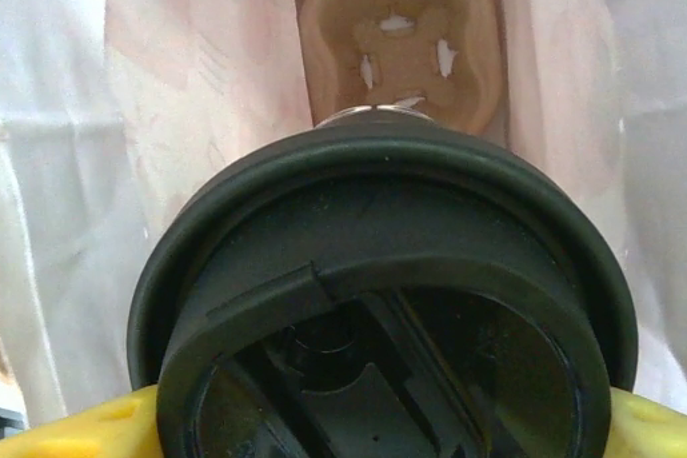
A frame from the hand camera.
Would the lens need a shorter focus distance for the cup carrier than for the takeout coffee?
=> No.
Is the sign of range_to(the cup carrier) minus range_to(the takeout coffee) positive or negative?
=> Positive.
